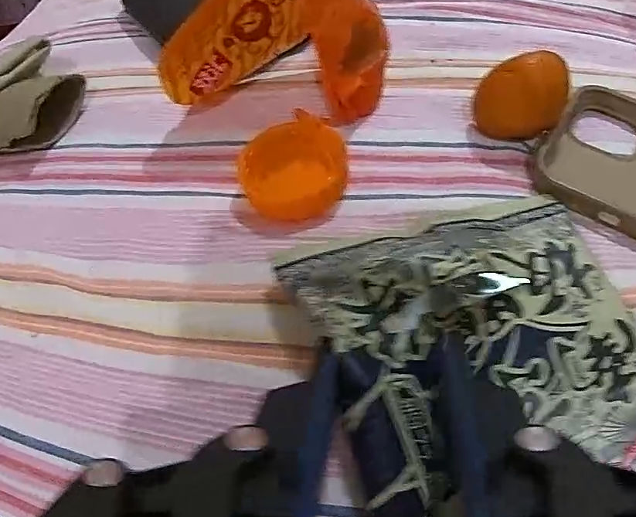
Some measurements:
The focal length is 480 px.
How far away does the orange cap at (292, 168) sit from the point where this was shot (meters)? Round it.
0.17 meters.
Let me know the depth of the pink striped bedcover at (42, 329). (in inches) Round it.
6 inches.
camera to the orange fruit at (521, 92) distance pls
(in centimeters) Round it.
16 centimeters.
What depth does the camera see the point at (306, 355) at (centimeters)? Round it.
13 centimeters.
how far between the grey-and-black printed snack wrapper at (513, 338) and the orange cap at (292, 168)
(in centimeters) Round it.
10 centimeters.
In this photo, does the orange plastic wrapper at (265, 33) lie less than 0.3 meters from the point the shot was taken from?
Yes.
